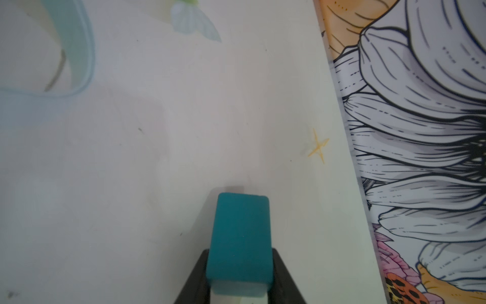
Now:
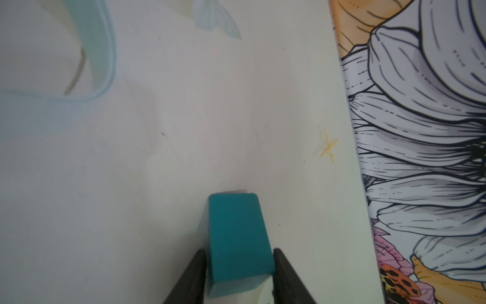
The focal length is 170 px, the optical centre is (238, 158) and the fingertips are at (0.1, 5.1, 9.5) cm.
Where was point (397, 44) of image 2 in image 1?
[386, 44]
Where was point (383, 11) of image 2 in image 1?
[370, 12]
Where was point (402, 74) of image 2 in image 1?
[393, 73]
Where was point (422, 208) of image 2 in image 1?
[424, 212]
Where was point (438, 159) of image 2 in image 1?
[436, 159]
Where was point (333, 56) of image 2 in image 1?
[321, 58]
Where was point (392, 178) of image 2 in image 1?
[391, 180]
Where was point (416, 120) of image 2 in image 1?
[410, 119]
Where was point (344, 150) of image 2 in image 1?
[337, 151]
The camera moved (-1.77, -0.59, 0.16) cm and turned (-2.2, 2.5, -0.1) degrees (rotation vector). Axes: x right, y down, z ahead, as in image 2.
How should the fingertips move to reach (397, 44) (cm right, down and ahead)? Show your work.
Same point in image 1: (386, 44)
Lens distortion: small
Corrected for the turn = (386, 44) rotated by (2.2, -2.5, 0.1) degrees = (377, 39)
Shift in x = 377 - 397 = -20 px
Pixels from centre = 377 - 238 = 139 px
Depth = (focal length · move right - pixels from centre · move ahead) / shift = (170 · (-1.77) - 139 · 0.16) / (-20) = (-300.9 - 22.24) / (-20) = -323.14 / (-20) = 16.2 cm
Right of the camera ≈ 15.2 cm
Down from the camera ≈ -10.2 cm
From the fingertips = (right, down, depth) - fingertips = (15.2, -10.2, 16.2) - (0.1, 5.1, 9.5) = (15.1, -15.3, 6.7) cm
Between the fingers? no
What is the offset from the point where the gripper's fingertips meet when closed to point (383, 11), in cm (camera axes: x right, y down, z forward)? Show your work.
Same point in image 1: (370, 12)
Lens distortion: small
Corrected for the turn = (370, 12) rotated by (2.2, -2.5, 0.1) degrees = (363, 6)
Shift in x = 363 - 383 = -20 px
Pixels from centre = 363 - 238 = 125 px
Depth = (focal length · move right - pixels from centre · move ahead) / shift = (170 · (-1.77) - 125 · 0.16) / (-20) = (-300.9 - 20) / (-20) = -320.9 / (-20) = 16.0 cm
Right of the camera ≈ 13.6 cm
Down from the camera ≈ -12.9 cm
From the fingertips = (right, down, depth) - fingertips = (13.6, -12.9, 16.0) - (0.1, 5.1, 9.5) = (13.5, -18.0, 6.5) cm
Between the fingers? no
